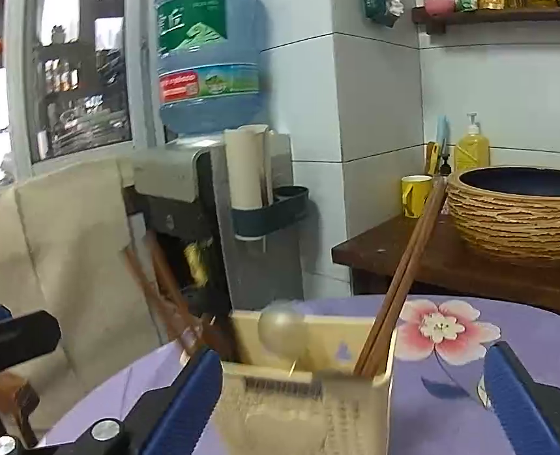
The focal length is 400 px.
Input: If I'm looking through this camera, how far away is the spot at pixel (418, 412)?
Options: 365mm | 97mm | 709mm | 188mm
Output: 365mm
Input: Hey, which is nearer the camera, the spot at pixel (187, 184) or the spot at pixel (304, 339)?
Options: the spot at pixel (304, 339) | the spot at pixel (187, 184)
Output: the spot at pixel (304, 339)
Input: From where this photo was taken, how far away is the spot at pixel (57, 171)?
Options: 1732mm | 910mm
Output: 910mm
